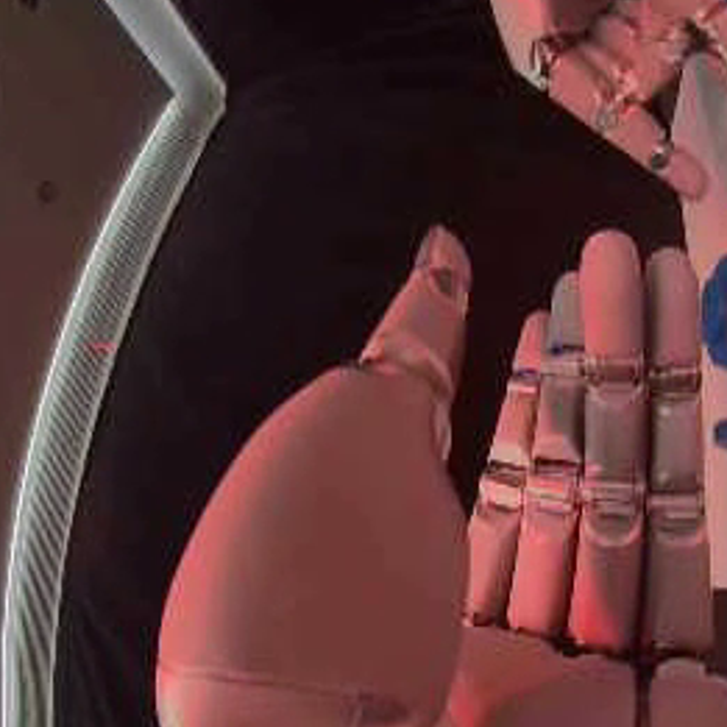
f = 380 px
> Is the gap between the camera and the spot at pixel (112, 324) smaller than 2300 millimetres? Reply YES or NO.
YES
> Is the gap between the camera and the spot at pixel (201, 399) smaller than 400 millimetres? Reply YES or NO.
NO
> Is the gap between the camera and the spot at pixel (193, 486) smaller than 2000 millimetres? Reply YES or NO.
YES
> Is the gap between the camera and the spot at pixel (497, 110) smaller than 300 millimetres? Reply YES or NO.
NO
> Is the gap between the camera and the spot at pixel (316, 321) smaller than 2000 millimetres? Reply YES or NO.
YES
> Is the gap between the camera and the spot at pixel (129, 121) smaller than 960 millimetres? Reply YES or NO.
NO
